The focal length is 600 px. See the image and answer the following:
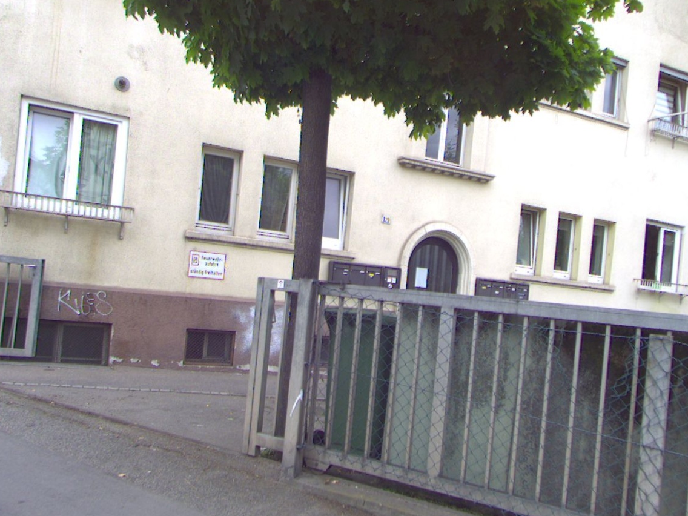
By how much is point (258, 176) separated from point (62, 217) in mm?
2536

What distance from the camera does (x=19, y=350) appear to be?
7.25 meters

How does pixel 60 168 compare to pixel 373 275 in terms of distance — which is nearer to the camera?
pixel 60 168

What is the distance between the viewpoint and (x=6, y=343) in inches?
281

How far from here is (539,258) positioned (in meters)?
10.6

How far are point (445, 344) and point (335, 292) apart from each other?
2.56ft

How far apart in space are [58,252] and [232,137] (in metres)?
2.62

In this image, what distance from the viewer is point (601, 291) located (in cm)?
1105

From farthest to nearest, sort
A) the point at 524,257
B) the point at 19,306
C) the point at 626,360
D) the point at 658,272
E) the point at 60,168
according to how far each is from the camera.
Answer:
the point at 658,272
the point at 524,257
the point at 60,168
the point at 19,306
the point at 626,360

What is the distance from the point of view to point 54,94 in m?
7.26

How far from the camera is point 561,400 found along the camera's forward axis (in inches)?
126

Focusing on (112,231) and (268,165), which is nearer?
(112,231)

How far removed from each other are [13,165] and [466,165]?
653cm

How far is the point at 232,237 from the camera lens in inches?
319

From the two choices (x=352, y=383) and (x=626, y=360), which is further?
(x=352, y=383)

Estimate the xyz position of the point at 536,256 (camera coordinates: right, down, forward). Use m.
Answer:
(3.41, -0.02, 10.61)

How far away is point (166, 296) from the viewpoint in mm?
7682

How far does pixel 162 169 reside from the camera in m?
7.80

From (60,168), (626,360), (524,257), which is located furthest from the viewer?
(524,257)

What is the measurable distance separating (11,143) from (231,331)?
3.41 meters

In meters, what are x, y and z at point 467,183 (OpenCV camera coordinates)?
(2.01, -1.17, 9.80)

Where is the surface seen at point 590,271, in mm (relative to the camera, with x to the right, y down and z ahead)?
(4513, 243, 10947)

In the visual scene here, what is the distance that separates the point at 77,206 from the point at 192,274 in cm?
162
